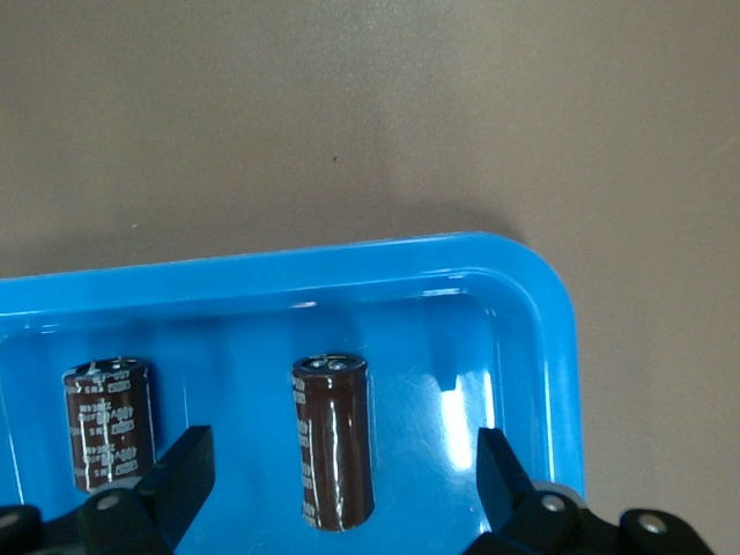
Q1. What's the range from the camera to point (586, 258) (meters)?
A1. It's roughly 0.183 meters from the lens.

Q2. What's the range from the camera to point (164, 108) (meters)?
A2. It's roughly 0.185 meters from the lens.

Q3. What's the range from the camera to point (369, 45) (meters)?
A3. It's roughly 0.179 meters from the lens.

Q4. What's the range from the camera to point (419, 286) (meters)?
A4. It's roughly 0.169 meters from the lens.

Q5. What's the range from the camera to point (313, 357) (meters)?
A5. It's roughly 0.182 meters from the lens.

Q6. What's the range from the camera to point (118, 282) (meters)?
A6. It's roughly 0.160 meters from the lens.

